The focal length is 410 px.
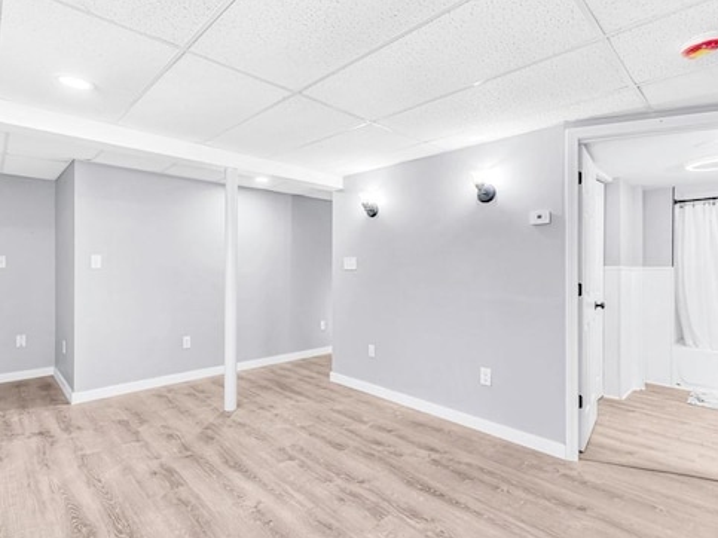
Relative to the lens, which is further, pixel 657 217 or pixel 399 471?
pixel 657 217

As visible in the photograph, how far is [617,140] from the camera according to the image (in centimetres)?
310

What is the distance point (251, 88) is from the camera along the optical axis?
242cm

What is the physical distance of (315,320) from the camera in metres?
6.13

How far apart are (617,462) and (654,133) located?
2221mm

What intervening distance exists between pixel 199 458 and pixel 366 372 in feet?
6.72

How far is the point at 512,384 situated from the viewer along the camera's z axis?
131 inches

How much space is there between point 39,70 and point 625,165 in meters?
4.69

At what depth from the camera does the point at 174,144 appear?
3369 mm

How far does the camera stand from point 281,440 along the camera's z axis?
124 inches

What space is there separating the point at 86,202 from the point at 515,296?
3985 mm

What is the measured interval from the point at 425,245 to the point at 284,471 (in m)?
2.25

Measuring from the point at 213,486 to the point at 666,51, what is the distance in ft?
10.9

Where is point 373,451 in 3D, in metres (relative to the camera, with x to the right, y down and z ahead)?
(0.09, 1.32, 3.05)

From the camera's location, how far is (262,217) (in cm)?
538

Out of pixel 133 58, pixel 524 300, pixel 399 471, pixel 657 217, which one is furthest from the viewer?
pixel 657 217

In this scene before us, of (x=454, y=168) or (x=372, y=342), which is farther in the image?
(x=372, y=342)

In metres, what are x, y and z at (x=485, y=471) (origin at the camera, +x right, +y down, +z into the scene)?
(0.81, 1.32, 2.80)

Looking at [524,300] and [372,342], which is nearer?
[524,300]

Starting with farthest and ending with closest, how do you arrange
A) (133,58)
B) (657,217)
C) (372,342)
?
(657,217)
(372,342)
(133,58)

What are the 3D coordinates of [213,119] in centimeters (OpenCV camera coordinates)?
(-107, -109, 291)

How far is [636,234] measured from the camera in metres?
5.32

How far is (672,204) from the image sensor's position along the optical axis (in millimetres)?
5313
